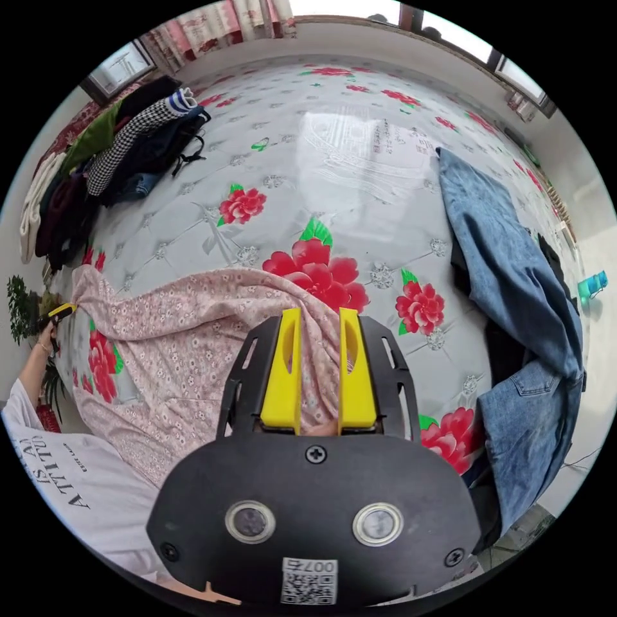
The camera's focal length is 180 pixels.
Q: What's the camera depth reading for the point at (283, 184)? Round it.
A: 12 in.
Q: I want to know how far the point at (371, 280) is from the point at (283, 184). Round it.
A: 10 in.
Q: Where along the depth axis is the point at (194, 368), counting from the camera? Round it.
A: 10 in.
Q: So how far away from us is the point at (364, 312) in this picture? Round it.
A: 11 in.
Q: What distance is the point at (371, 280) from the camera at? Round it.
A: 11 in.
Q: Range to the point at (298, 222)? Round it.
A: 11 in.
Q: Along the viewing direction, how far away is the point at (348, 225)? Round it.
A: 11 in.
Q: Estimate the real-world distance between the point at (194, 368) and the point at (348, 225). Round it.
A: 14 in.
